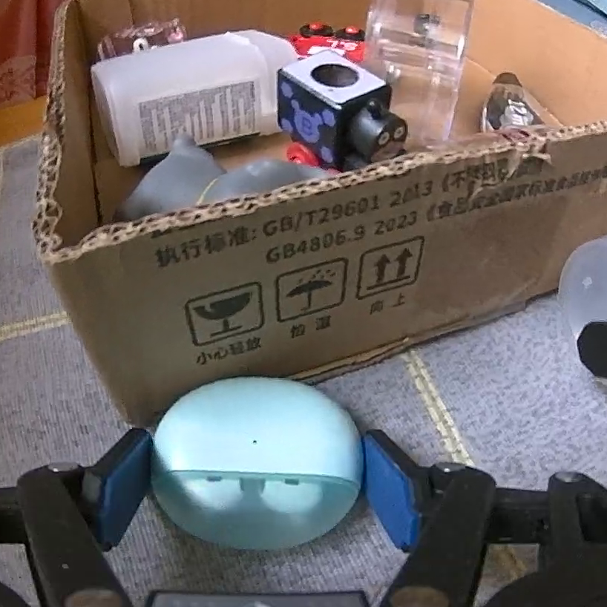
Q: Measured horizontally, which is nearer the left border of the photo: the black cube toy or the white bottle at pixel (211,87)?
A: The white bottle.
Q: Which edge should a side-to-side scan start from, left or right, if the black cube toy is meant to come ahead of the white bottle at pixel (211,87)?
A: Right.
